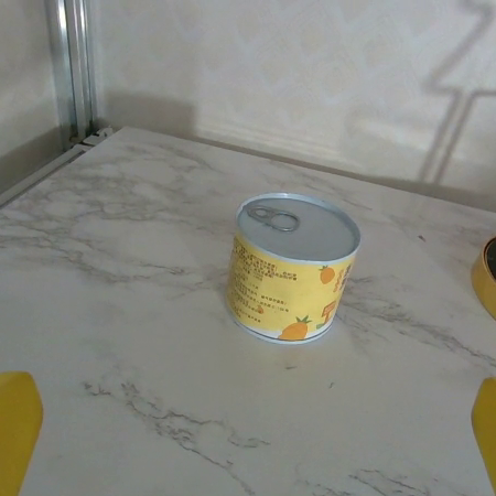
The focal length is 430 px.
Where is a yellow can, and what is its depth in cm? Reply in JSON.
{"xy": [295, 243], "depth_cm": 24.2}
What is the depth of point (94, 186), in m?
0.38
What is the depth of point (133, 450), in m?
0.20
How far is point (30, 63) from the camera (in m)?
0.43
